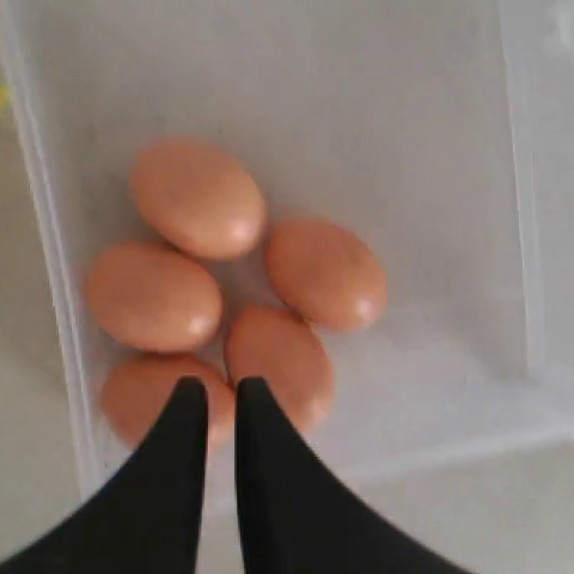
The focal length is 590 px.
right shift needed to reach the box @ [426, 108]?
yes
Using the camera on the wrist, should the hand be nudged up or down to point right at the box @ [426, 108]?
up
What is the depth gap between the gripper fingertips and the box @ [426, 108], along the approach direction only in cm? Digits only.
20.4
